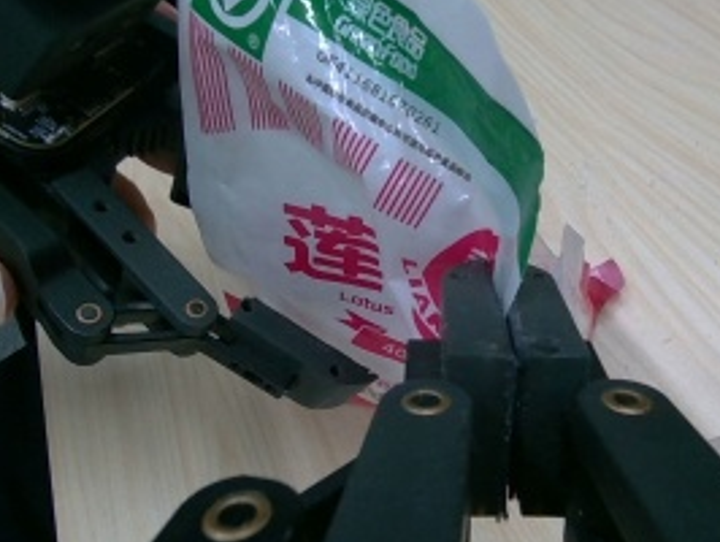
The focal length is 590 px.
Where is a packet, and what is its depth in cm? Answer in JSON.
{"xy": [364, 147], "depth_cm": 9.2}
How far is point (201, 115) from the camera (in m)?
0.098
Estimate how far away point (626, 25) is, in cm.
35.9
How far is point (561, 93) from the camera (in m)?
0.329
